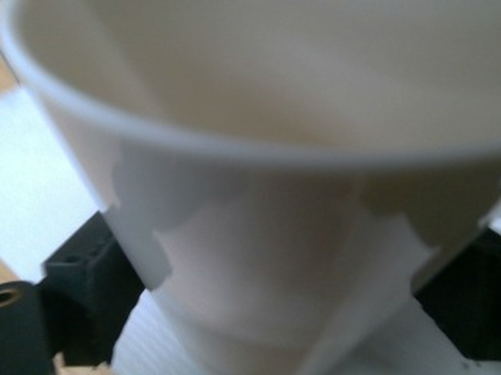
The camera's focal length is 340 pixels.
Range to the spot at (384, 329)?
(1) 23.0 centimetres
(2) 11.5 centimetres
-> (2)
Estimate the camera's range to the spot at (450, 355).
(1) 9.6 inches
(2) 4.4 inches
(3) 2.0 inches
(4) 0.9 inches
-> (2)
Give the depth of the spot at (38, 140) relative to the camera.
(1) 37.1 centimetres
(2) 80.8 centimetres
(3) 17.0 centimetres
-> (3)
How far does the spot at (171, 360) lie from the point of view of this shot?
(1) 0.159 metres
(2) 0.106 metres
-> (2)
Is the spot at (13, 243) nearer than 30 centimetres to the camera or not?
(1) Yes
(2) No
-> (1)
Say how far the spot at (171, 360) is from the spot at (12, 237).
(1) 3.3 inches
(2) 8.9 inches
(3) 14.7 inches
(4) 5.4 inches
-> (1)
